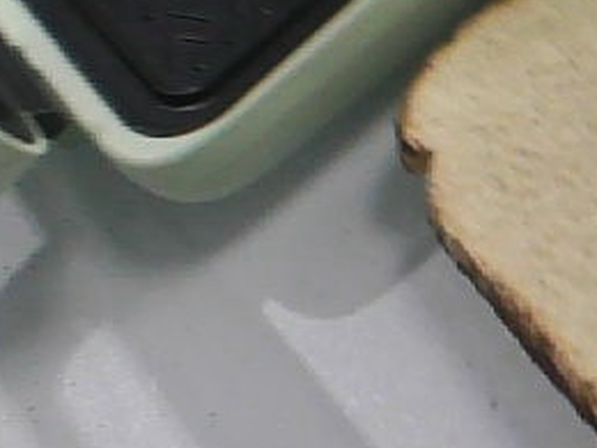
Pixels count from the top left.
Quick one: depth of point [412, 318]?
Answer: About 328 millimeters.
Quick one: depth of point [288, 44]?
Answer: About 320 millimeters.
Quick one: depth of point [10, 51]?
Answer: About 352 millimeters.
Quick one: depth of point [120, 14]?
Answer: About 361 millimeters.
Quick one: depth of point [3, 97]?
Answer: About 308 millimeters.
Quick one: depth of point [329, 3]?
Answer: About 322 millimeters.
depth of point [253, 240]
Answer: About 366 millimeters.
